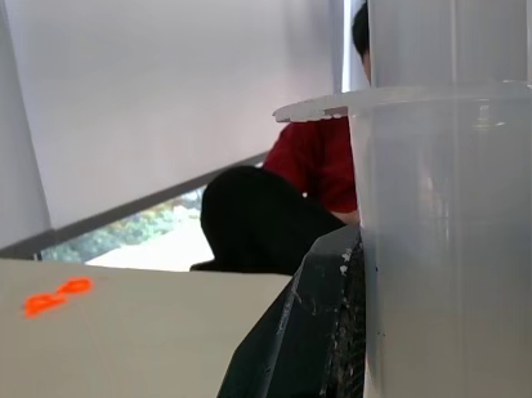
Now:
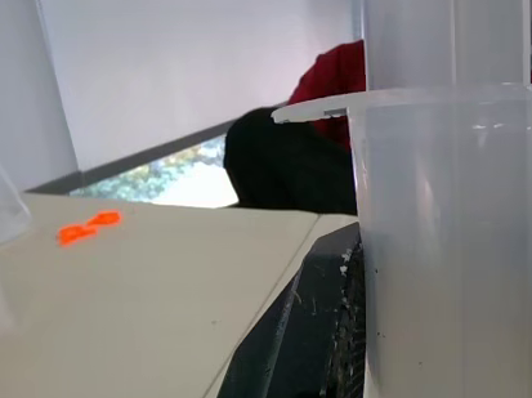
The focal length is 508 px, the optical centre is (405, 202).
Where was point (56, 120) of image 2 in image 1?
[29, 177]
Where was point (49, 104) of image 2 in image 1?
[23, 162]
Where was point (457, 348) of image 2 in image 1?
moved
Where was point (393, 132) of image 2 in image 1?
moved
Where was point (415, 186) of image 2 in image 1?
moved
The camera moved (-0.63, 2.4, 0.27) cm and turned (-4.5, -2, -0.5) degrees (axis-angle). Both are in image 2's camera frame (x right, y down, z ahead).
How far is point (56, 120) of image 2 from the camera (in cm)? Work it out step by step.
Match in image 1: (29, 177)
Lens distortion: too large to triangulate
Estimated depth ≈ 79.0 cm
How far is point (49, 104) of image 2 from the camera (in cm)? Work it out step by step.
Match in image 1: (23, 162)
Lens distortion: too large to triangulate
Estimated depth ≈ 78.2 cm
